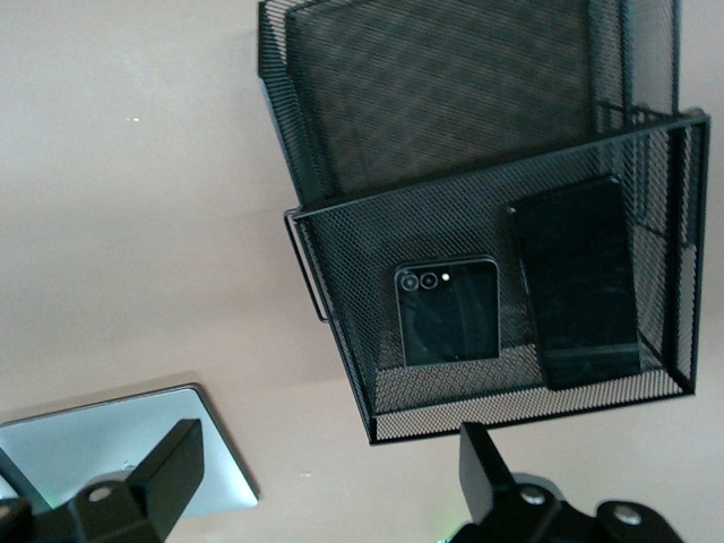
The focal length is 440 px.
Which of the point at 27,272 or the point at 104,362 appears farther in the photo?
the point at 104,362

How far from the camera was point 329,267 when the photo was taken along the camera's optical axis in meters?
0.32

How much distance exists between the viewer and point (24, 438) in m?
0.57

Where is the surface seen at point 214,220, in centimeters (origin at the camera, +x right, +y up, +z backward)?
(-15.3, 5.4, -44.3)

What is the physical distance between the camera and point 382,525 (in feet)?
2.03

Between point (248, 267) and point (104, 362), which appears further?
point (104, 362)

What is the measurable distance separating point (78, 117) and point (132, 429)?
14.97 inches

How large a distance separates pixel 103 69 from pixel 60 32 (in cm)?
4.3

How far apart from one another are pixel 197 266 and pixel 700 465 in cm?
65.0

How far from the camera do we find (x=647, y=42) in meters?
0.28

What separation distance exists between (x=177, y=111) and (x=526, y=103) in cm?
31.6

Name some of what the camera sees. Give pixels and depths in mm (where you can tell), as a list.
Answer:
- brown table (147, 226): 451 mm
- black wire-mesh basket (339, 283)
- small squarish black flip phone (449, 311): 313 mm
- long black slab phone (578, 283): 300 mm

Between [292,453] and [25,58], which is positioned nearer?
[25,58]

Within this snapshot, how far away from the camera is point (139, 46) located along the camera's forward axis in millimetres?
381

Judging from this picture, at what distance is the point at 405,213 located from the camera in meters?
0.30

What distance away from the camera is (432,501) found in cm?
59.2

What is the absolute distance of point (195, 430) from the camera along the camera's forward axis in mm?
145

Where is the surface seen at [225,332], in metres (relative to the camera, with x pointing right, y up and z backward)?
(-0.158, -0.067, -0.498)
